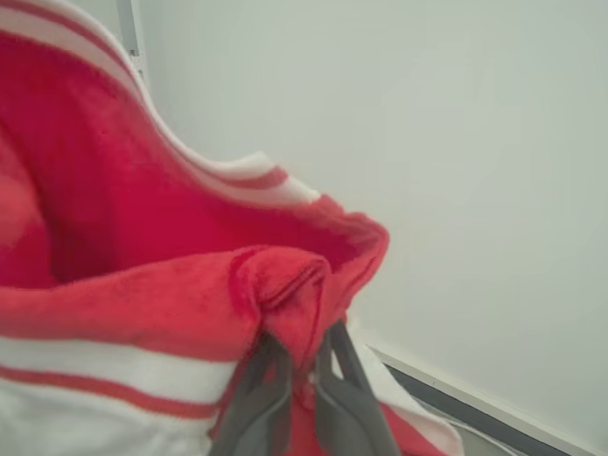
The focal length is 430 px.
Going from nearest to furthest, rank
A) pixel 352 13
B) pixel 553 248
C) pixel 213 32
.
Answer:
pixel 553 248
pixel 352 13
pixel 213 32

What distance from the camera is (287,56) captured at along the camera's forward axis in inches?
27.65

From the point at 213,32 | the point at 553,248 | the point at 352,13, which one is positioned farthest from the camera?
the point at 213,32

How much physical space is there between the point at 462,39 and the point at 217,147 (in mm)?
500

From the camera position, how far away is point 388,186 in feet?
2.20

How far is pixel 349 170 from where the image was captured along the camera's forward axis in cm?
70.2

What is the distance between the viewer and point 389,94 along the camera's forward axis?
0.62 meters

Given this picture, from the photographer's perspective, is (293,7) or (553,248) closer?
(553,248)

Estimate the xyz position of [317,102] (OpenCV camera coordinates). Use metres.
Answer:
(0.019, -0.192, 0.697)

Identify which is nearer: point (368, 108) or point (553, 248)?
point (553, 248)

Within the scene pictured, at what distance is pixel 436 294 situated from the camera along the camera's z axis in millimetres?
682

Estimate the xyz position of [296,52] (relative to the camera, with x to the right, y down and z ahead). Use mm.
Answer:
(-14, -264, 688)

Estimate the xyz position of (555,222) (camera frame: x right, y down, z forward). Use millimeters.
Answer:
(309, -6, 536)

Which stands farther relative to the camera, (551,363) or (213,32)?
(213,32)

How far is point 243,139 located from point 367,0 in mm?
330

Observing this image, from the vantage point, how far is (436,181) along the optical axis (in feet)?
2.03

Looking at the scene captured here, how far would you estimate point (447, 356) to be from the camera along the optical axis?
27.86 inches

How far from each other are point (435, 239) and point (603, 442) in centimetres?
38.5

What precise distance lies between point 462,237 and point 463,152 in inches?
4.70

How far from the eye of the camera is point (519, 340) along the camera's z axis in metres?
0.62

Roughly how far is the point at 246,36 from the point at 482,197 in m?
0.45

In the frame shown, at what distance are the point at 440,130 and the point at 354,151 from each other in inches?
5.47

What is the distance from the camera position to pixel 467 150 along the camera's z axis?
0.58m
